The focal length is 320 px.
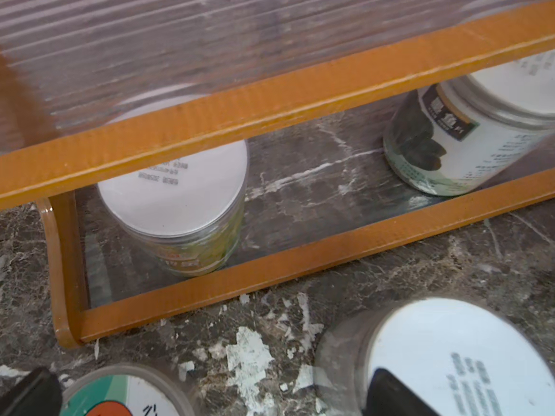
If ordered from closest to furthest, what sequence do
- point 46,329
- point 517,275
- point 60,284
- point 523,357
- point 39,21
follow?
point 39,21 < point 523,357 < point 60,284 < point 46,329 < point 517,275

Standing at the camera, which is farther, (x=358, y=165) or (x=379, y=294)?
(x=358, y=165)

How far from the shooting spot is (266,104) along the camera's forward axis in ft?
0.433

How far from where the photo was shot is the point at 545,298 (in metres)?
0.293

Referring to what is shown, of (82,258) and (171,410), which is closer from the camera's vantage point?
(171,410)

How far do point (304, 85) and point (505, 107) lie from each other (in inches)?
5.06

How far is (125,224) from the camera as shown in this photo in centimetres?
14.8

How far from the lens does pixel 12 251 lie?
0.240 meters

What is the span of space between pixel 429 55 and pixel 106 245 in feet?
0.817

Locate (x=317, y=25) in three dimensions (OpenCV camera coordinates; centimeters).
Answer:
(1.7, -7.9, 15.4)

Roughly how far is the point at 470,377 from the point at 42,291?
0.286 m

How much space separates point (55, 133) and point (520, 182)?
0.334 m

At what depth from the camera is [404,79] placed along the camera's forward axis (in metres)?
0.144

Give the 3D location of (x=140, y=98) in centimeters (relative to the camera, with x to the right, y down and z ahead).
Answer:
(-5.9, -4.4, 12.8)

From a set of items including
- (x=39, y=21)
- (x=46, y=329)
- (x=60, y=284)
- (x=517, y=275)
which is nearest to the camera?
(x=39, y=21)

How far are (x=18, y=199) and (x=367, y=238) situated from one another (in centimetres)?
23.2

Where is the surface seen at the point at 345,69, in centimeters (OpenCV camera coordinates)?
(2.7, -5.5, 14.3)

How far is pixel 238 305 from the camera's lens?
255 millimetres

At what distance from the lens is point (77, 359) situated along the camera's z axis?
0.221 meters

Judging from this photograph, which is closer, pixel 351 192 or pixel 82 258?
pixel 82 258

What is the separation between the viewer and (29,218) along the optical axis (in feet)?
0.825

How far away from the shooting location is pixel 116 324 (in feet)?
0.702

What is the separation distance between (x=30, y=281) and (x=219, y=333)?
16.5 centimetres
